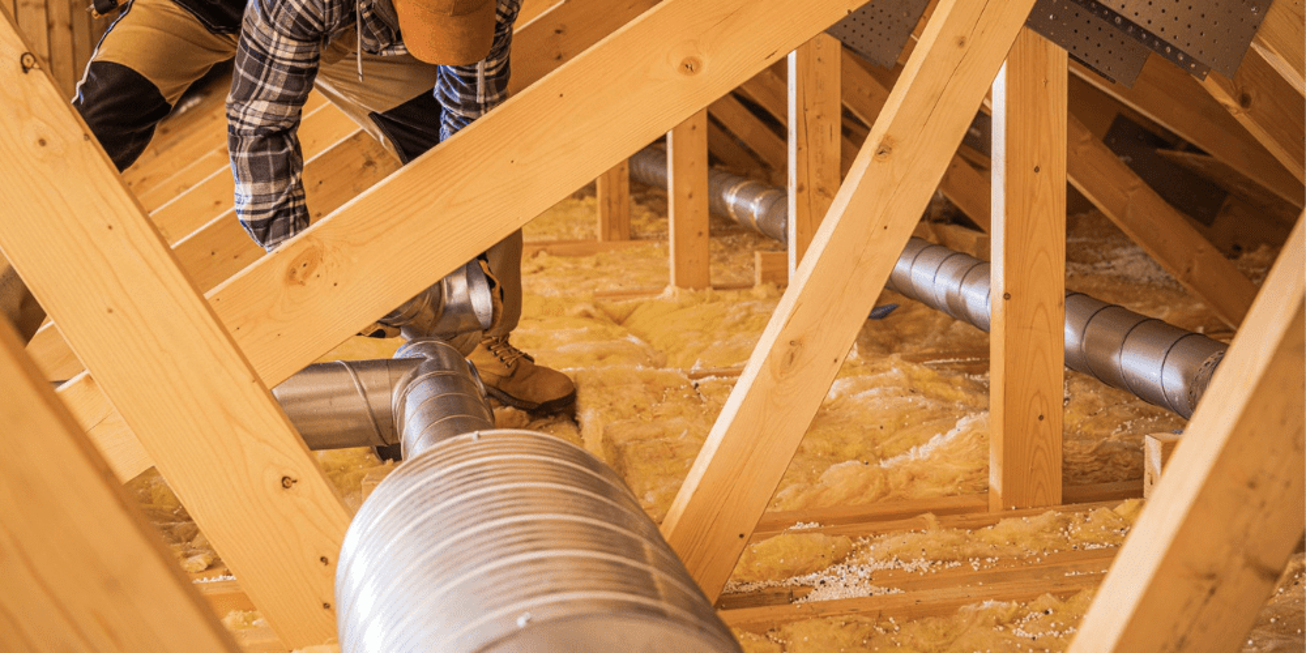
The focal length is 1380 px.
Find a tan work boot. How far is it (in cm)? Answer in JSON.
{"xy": [520, 378], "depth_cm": 365.9}
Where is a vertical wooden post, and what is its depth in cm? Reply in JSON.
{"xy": [1028, 276], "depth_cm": 290.8}
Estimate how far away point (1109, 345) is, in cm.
325.9
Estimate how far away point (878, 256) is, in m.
2.415
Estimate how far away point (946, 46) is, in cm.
240.5
